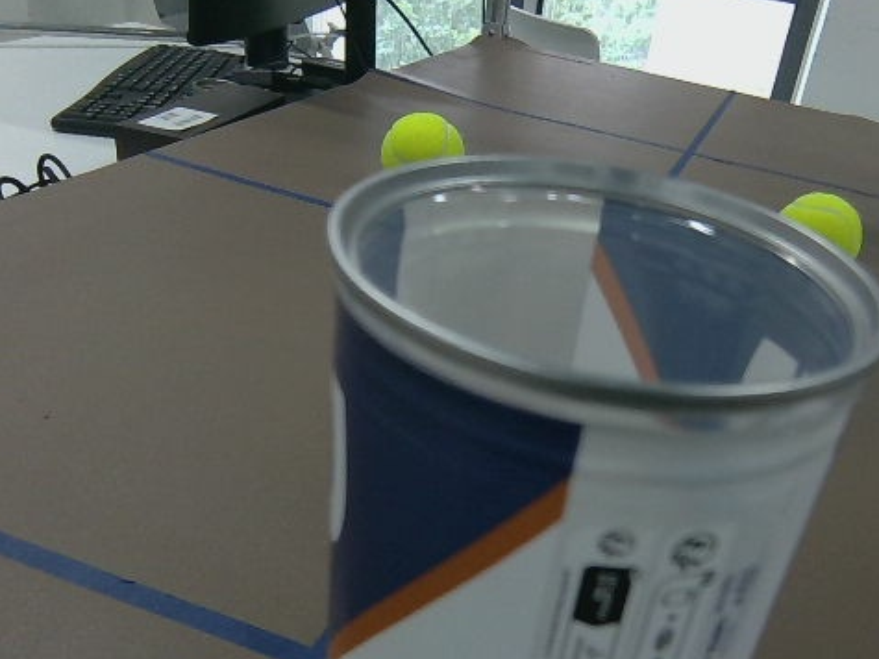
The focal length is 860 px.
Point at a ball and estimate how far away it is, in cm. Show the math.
Pixel: (422, 134)
Opposite edges: (382, 144), (458, 129)
Size in pixels = √((458 - 382)² + (144 - 129)²) = 77 px
True size ≈ 6.4 cm
Depth = focal length · true size / size in pixels = 860 · 6.4 / 77 = 71.5 cm
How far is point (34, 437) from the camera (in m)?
0.396
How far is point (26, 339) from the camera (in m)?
0.462
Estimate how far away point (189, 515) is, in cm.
36.7
